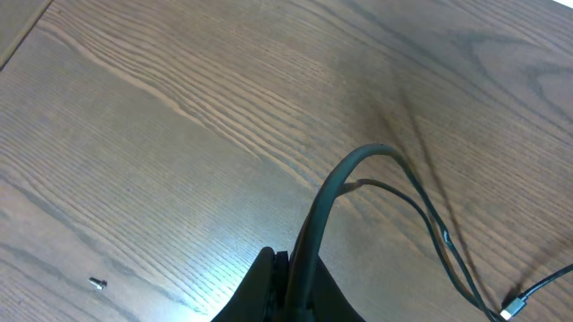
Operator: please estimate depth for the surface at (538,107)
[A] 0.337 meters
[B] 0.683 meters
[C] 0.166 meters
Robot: [A]
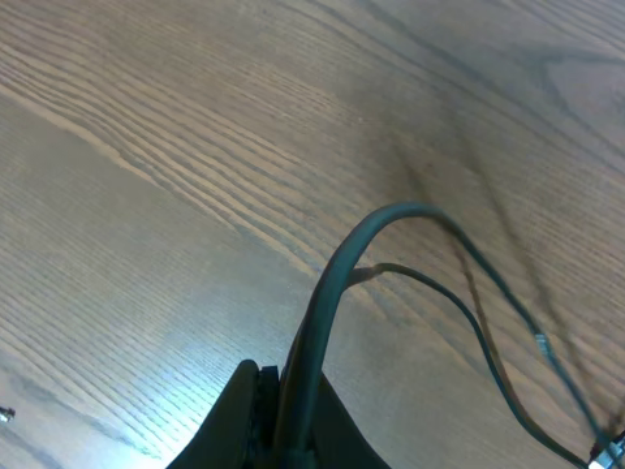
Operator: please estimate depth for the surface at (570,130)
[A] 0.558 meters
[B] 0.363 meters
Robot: [B]
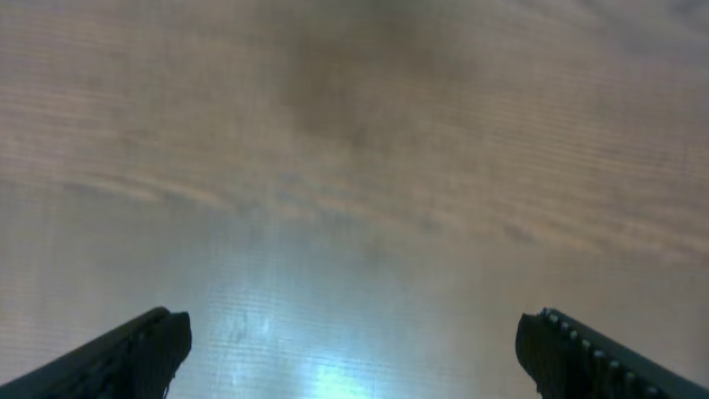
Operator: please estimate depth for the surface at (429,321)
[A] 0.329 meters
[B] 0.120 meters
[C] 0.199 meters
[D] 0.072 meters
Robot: [A]
